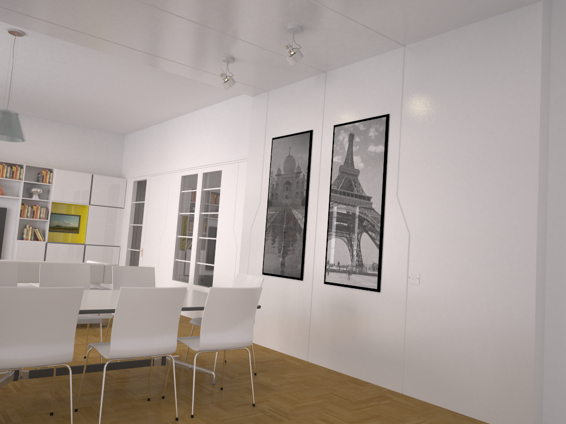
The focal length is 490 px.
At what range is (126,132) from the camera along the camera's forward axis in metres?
10.8

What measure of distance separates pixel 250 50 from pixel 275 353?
136 inches

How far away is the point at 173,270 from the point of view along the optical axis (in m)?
8.58

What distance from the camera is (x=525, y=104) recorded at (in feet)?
12.7

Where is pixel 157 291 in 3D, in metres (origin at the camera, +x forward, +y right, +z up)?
(3.27, -0.83, -0.60)

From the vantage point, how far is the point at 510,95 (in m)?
3.97

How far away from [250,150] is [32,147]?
5.55 m

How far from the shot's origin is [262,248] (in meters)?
6.33

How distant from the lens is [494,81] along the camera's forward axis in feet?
13.4

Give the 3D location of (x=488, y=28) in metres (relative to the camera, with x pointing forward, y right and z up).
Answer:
(4.19, 1.76, 1.48)

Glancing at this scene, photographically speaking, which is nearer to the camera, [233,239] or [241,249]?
[241,249]

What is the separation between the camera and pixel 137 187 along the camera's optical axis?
10623 millimetres

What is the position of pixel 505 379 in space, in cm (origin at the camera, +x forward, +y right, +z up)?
(375, 170, -136)

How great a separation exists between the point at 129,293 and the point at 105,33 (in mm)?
3135

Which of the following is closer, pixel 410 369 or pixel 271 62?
pixel 410 369

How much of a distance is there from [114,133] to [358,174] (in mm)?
7482

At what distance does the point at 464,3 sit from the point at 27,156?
885 centimetres

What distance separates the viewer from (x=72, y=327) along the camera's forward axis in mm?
3017

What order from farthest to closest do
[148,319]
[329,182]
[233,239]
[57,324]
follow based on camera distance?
[233,239] → [329,182] → [148,319] → [57,324]

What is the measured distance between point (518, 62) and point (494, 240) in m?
1.46

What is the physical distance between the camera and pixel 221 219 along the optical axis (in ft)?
24.6

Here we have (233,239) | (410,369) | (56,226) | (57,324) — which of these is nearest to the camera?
(57,324)

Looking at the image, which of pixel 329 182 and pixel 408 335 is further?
pixel 329 182
